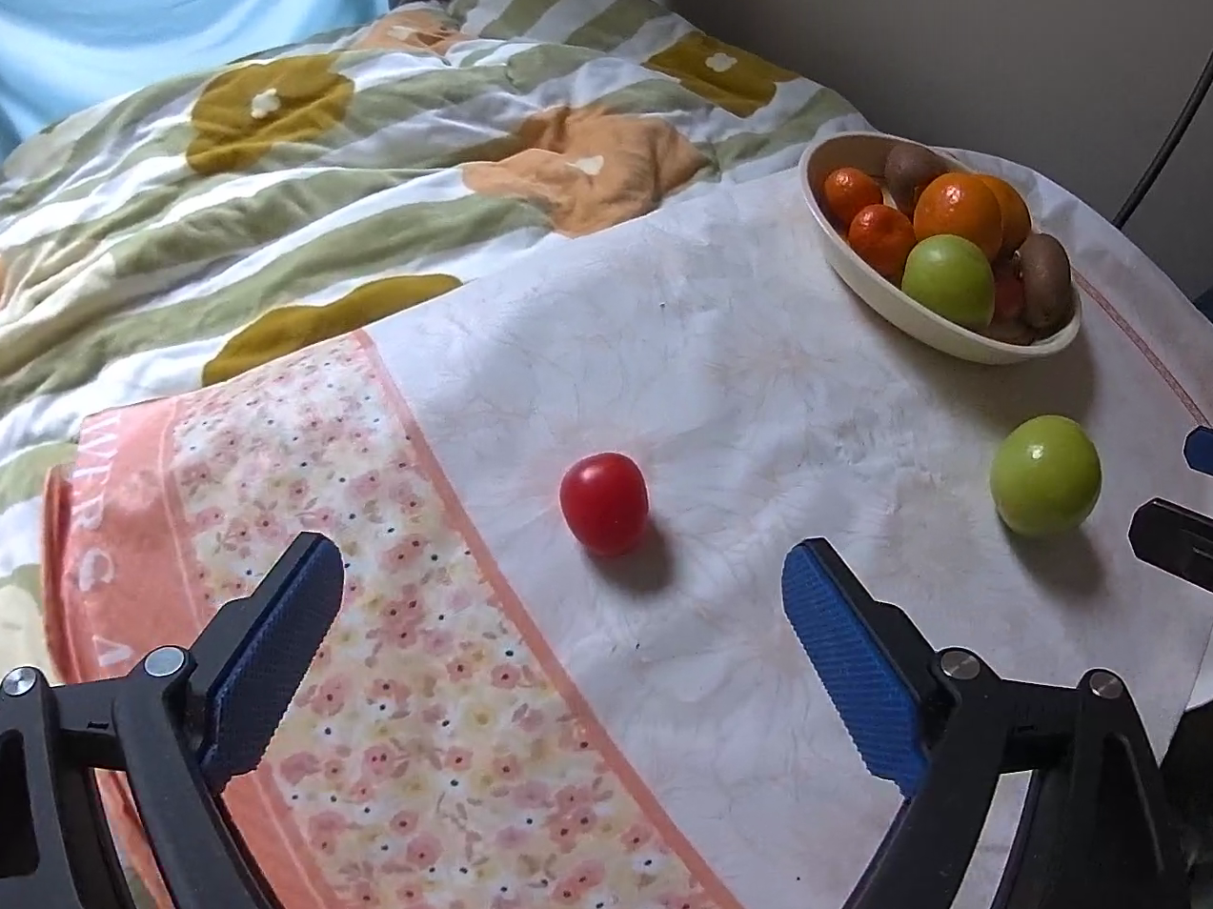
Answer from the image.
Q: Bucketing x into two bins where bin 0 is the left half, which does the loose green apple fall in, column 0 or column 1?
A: column 1
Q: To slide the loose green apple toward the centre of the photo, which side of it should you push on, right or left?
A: right
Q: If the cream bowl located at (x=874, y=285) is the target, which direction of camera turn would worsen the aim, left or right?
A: left
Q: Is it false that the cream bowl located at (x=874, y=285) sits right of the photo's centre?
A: no
